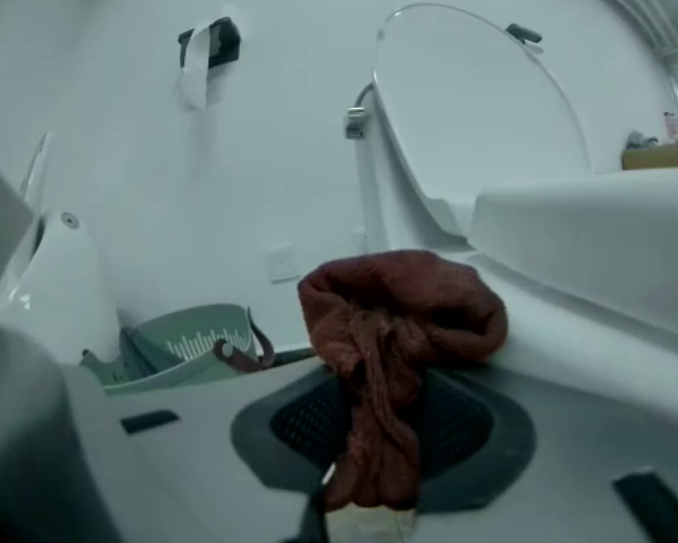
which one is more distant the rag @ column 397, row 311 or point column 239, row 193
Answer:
point column 239, row 193
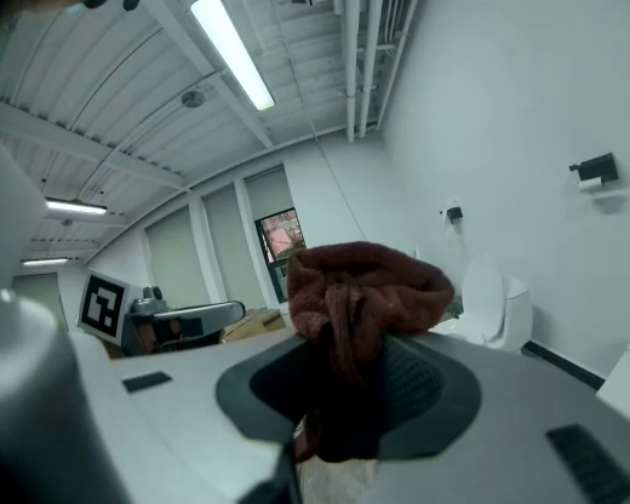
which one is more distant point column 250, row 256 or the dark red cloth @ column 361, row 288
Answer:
point column 250, row 256
